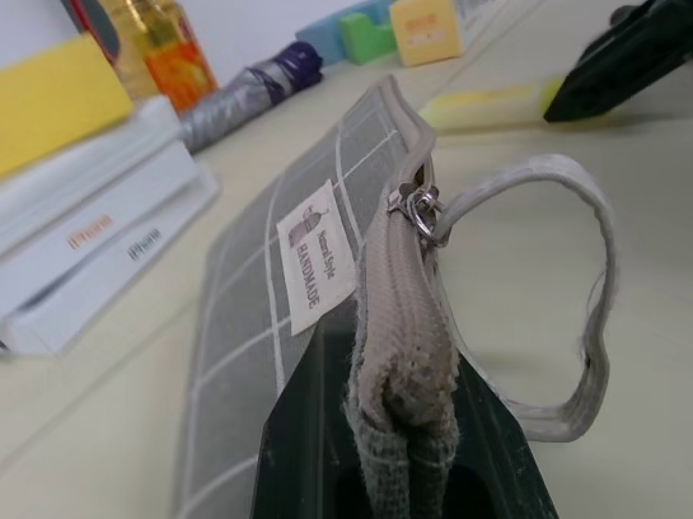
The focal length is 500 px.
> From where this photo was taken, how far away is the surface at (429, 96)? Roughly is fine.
41 centimetres.
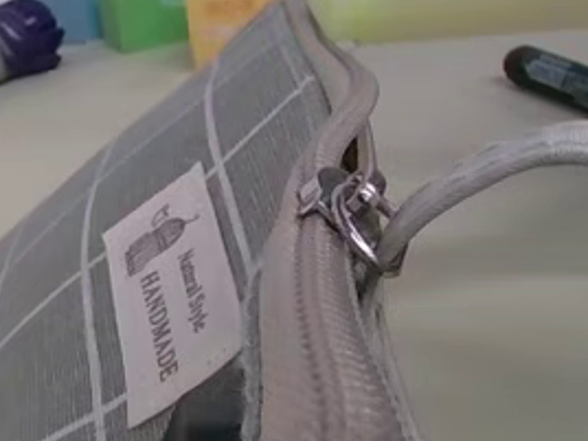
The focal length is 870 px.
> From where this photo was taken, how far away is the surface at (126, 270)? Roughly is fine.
15 centimetres.
